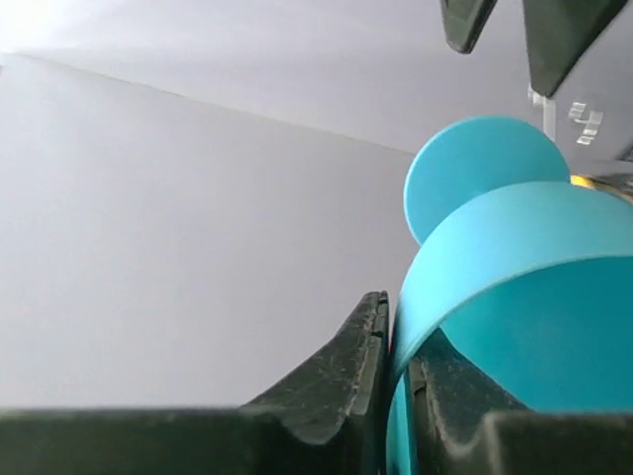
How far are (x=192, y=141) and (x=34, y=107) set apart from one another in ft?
0.698

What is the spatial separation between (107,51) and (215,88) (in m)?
0.151

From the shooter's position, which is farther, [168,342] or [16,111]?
[16,111]

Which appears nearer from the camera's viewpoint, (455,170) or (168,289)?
(455,170)

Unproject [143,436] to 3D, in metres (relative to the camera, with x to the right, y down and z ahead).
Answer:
(-0.010, 0.011, 0.034)

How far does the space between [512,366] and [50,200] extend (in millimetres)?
780

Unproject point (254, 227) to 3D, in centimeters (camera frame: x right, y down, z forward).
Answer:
(-8.6, -1.5, 86.9)

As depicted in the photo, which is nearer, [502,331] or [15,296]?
[502,331]

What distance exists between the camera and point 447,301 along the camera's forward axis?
104 mm

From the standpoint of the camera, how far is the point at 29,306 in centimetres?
75.6

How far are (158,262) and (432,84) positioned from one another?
46.4 cm

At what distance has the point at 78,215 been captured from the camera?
2.695ft

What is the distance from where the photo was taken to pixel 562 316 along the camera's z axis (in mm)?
152

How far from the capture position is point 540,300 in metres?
0.154

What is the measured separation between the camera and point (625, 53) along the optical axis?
757 millimetres

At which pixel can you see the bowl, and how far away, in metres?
[598, 313], 0.147 metres

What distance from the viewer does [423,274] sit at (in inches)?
4.93

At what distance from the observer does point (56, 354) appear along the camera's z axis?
0.737 m
